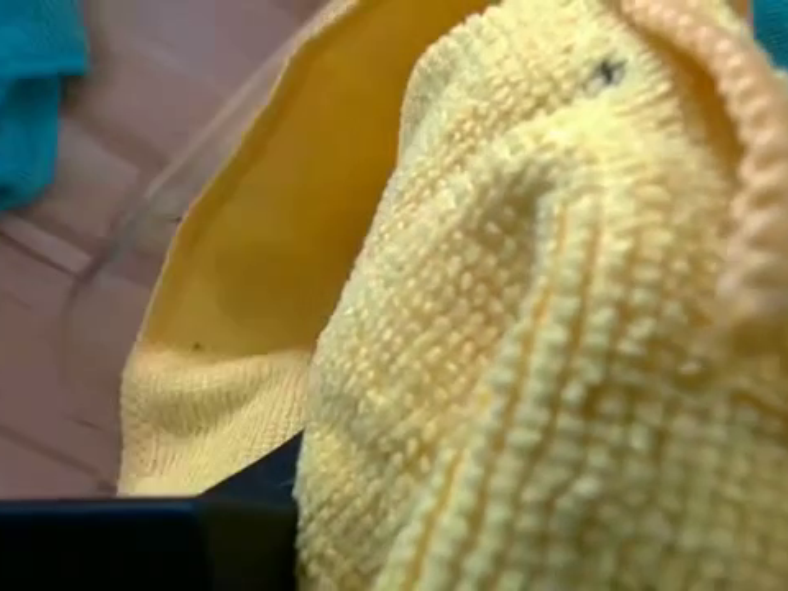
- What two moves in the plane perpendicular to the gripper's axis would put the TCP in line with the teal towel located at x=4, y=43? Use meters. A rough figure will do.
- Go 0.18 meters to the left and 0.08 meters up.
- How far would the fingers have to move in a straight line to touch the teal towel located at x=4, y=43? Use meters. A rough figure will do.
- About 0.23 meters straight-line.
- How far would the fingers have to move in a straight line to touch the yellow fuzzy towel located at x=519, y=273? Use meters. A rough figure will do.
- About 0.06 meters straight-line.
